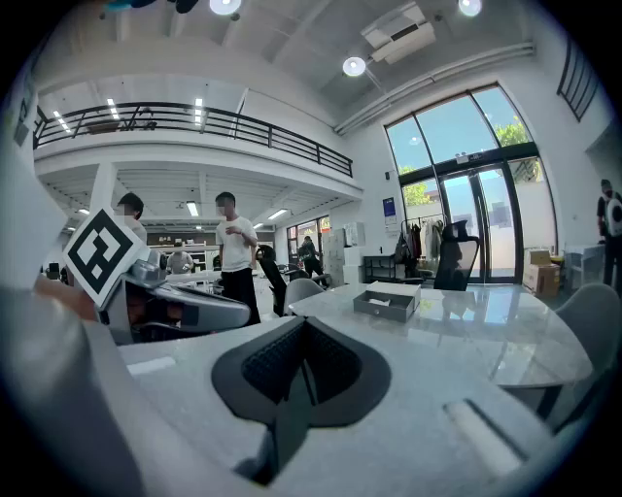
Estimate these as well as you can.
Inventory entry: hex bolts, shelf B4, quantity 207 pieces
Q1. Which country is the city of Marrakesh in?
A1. Morocco

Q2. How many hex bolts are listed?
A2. The entry lists 207 pieces.

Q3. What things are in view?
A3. There are tables, chairs, an open grey box, cardboard boxes, hanging clothes, glass doors, a black-and-white marker and several people.

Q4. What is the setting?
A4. A bright, high-ceilinged office or workshop

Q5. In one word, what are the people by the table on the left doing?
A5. Standing

Q6. How far away does the point at x=423, y=215 sit from the point where this was shot?
A6. 2.92 meters.

Q7. Estimate the distance from the camera to the box seen at x=390, y=300.
A7. 0.60 meters.

Q8. Compared with the point at x=336, y=270, is the point at x=372, y=264 farther from the camera?
A8. No.

